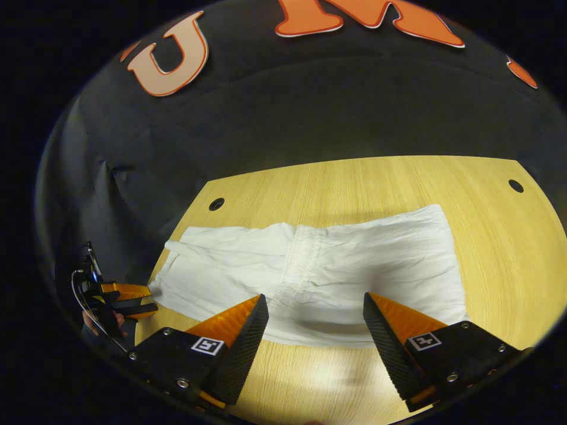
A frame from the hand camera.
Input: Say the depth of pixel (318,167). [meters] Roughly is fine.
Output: About 0.48 meters.
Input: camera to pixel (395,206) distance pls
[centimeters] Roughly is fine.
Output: It's 32 centimeters away.
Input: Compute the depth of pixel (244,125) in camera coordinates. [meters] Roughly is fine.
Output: Close to 0.42 meters.
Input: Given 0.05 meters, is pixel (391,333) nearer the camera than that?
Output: No
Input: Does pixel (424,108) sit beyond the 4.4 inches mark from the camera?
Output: Yes
